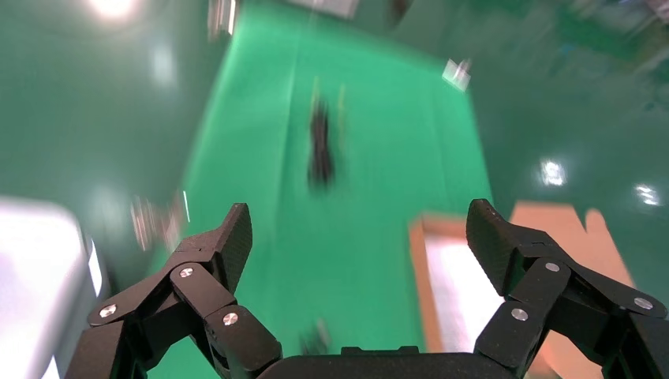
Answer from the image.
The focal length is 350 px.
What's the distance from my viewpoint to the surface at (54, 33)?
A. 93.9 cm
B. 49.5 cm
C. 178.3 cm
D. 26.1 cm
B. 49.5 cm
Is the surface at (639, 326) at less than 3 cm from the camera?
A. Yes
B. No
B. No
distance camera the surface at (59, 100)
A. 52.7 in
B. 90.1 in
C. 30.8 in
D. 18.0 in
D. 18.0 in
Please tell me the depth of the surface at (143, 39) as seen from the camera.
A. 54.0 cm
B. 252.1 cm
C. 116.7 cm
A. 54.0 cm
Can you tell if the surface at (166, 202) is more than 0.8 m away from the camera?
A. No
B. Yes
A. No
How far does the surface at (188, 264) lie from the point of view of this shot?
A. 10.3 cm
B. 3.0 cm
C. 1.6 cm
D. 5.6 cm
A. 10.3 cm
